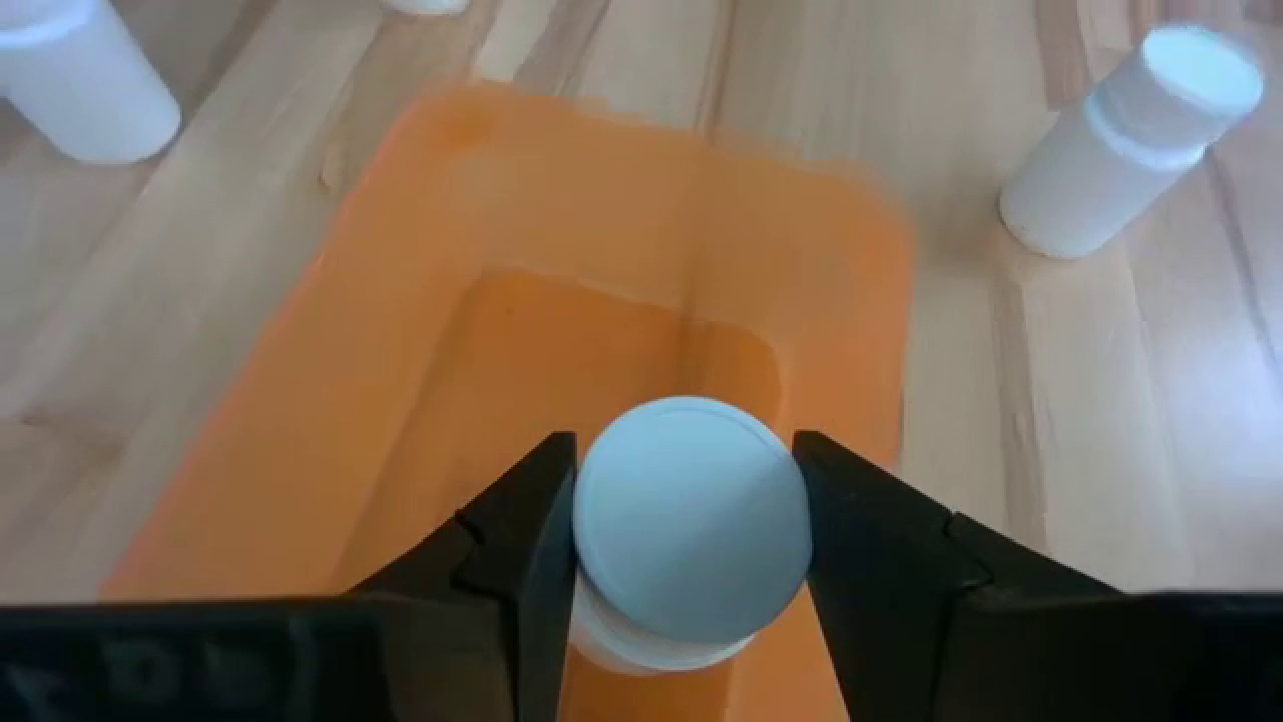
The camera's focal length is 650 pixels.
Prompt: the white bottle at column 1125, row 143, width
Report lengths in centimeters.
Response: approximately 3.7 centimeters

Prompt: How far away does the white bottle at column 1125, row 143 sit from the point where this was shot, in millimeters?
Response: approximately 199 millimeters

